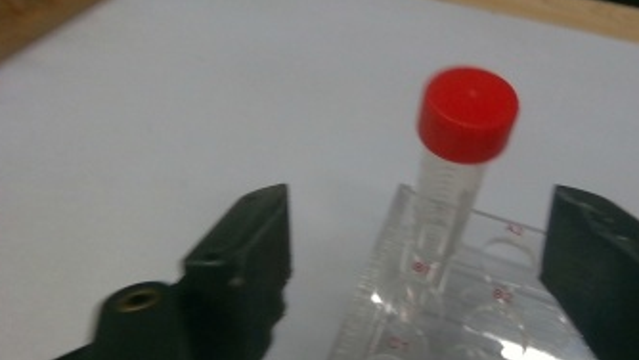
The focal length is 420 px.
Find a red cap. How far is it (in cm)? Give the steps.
Pixel: (467, 112)
Edge pixels: (452, 159), (482, 70)
Apparent span = √((482 - 452)² + (159 - 70)²) = 94 px
Physical span ≈ 2.1 cm
Depth = focal length · physical span / apparent span = 420 · 2.1 / 94 = 9.4 cm
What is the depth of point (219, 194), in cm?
22.6
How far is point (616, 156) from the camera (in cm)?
25.1
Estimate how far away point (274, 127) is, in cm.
25.8
